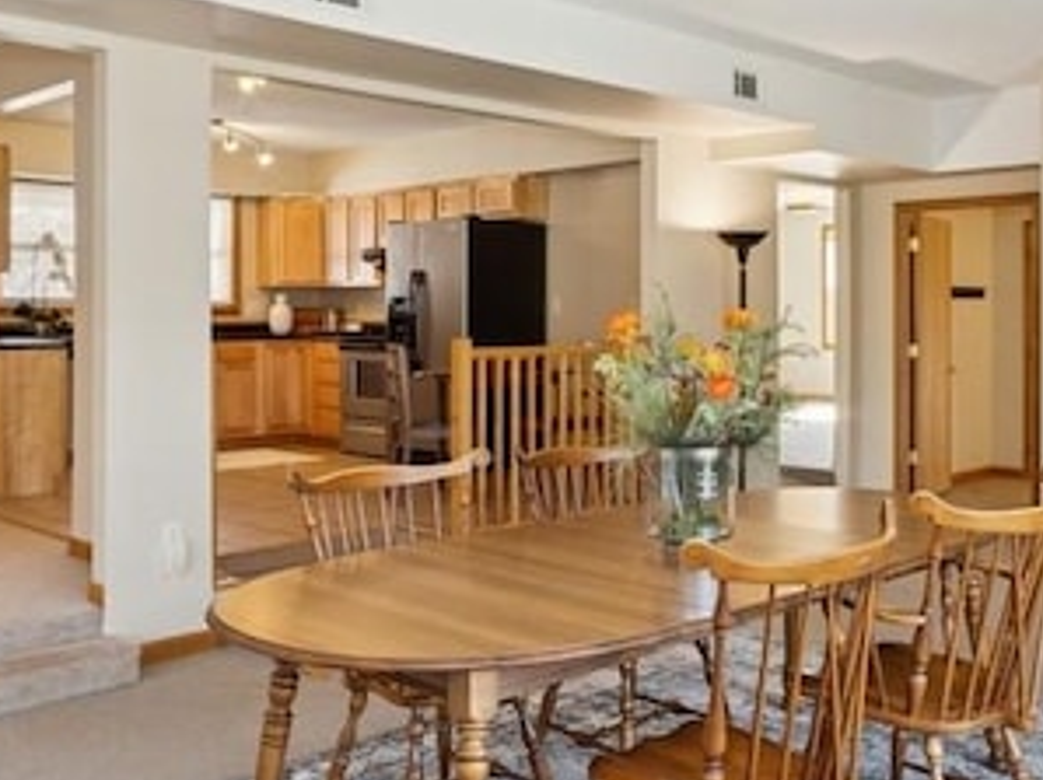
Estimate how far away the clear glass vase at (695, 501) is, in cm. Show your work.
Opposite edges: (680, 444), (679, 546)
True size ≈ 25.5 cm
Apparent size = √((680 - 679)² + (546 - 444)²) = 102 px
Focal length ≈ 1170 px
Distance = focal length × true size / apparent size = 1170 × 25.5 / 102 = 292.5 cm
